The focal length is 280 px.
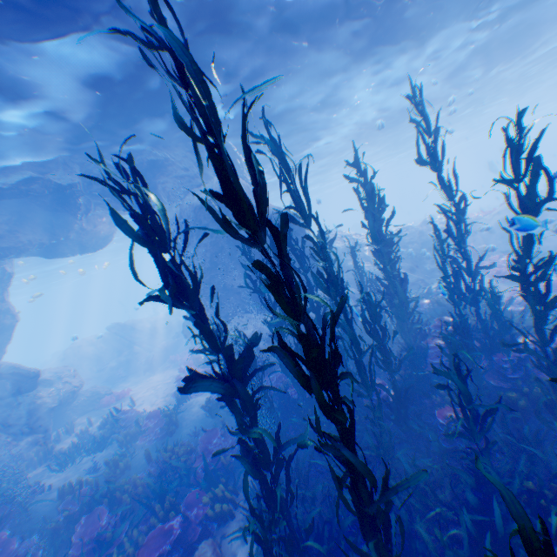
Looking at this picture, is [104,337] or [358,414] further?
[104,337]

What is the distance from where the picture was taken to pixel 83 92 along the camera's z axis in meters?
8.96

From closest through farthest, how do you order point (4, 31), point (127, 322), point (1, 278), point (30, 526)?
point (4, 31)
point (30, 526)
point (1, 278)
point (127, 322)

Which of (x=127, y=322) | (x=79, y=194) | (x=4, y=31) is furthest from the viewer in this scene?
(x=127, y=322)

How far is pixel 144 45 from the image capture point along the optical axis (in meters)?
2.41

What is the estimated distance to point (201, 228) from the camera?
4.02m

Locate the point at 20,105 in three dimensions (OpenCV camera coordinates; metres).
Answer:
(-7.97, -5.34, 8.60)

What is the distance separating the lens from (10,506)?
28.1 ft

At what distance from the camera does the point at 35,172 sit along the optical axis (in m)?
11.5

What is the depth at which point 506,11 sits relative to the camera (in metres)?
12.9

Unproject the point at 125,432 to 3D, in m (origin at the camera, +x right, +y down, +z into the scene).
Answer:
(-6.71, 6.79, 12.24)

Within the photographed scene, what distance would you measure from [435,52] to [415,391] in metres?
16.9

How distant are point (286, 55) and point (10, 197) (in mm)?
12635

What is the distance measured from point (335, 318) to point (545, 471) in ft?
20.7

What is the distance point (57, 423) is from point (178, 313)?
18.1m

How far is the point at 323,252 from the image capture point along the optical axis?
5.87 metres

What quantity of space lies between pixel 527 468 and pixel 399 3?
1419 centimetres

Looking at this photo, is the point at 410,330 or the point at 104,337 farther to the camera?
the point at 104,337

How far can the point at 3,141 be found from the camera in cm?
992

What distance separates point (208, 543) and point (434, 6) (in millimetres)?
18898

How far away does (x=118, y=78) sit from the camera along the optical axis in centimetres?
889

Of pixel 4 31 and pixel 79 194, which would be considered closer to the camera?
pixel 4 31

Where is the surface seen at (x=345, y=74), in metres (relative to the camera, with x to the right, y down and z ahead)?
(3.28, -9.92, 13.54)
